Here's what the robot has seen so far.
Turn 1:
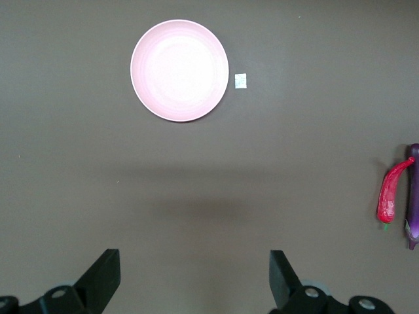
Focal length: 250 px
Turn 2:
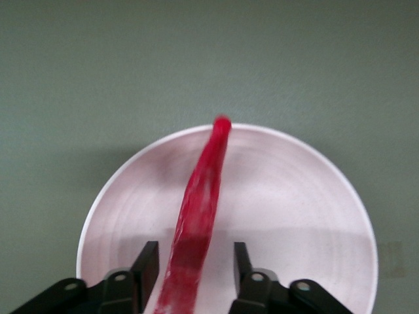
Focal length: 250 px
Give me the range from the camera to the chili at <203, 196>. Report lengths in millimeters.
168 millimeters
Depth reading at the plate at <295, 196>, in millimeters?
180 millimeters
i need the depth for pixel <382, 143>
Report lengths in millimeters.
188 millimeters
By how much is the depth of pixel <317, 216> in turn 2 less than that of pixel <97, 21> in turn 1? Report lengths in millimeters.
336 millimeters
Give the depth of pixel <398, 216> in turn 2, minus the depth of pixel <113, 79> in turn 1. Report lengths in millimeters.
-343 millimeters
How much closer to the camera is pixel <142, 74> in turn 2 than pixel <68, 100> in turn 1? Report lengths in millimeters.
354 millimeters
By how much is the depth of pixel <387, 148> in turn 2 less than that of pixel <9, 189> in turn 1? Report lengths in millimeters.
383 millimeters
